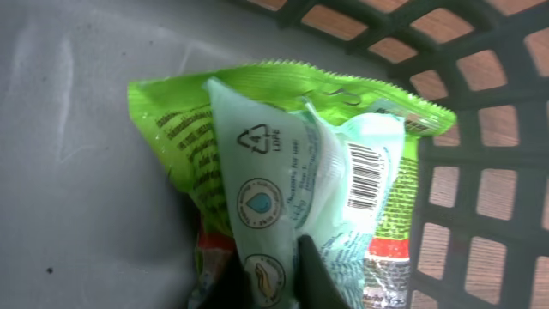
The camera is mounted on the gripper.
(1) Let me know the depth of the point at column 496, row 189. Use cm. Format: JSON
Solution: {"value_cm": 22.2}
(2) How far do you reckon the point at column 256, row 273 is from the point at column 496, row 189? Use cm. Format: JSON
Solution: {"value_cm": 23.3}
(3) If I'm looking through this camera, how far away is the point at column 119, row 290? Use cm. Format: JSON
Solution: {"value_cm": 11.3}
(4) How far is the point at column 256, row 273 from me, looking through this camera? Use cm. Format: JSON
Solution: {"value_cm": 7.8}
(5) Give the depth of the point at column 88, row 278 relative to the camera. Use cm. Format: JSON
Solution: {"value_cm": 10.9}
(6) Which of these two is further from the camera: the point at column 533, row 174, the point at column 485, row 72? Format: JSON
Solution: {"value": "point at column 485, row 72"}
(7) distance from camera to the point at column 179, row 238? Use cm. Format: JSON
Solution: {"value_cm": 12.1}
(8) How far apart, point to point, are the point at column 88, row 278 and the point at column 179, row 238? Use cm. Format: JSON
Solution: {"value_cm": 3.6}
